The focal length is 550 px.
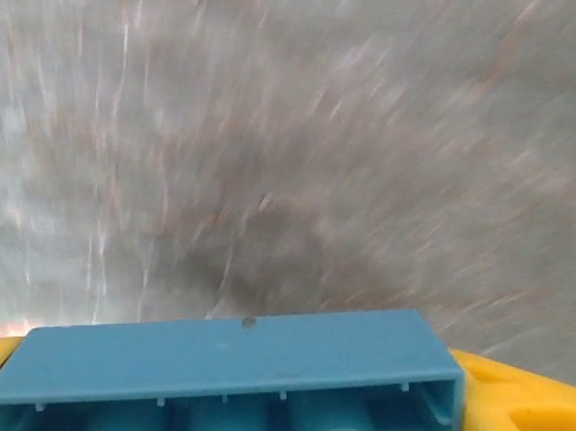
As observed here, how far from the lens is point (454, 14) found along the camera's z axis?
0.464 ft

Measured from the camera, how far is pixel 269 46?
0.139m

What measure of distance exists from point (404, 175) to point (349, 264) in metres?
0.027

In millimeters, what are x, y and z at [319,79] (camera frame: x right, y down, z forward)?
(8, -35, 140)

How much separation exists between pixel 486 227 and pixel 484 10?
56mm

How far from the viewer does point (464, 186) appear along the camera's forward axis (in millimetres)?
145

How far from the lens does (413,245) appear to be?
14.6 cm

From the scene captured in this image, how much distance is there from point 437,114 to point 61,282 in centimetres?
10.8

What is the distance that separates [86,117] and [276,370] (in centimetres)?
9.4

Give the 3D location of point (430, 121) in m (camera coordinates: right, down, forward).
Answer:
(0.037, -0.025, 0.143)

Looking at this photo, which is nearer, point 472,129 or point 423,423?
point 423,423

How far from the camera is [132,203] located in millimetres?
139

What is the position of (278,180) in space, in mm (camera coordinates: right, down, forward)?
(-3, -9, 142)

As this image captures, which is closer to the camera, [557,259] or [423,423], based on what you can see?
[423,423]

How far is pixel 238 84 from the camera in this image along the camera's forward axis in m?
0.139

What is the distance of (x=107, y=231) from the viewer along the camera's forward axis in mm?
140

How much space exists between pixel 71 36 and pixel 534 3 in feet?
0.398

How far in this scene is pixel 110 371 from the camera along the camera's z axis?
0.072m

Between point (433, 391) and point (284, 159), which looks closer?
point (433, 391)

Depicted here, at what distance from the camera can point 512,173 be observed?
14.6 cm

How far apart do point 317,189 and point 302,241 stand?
0.046ft
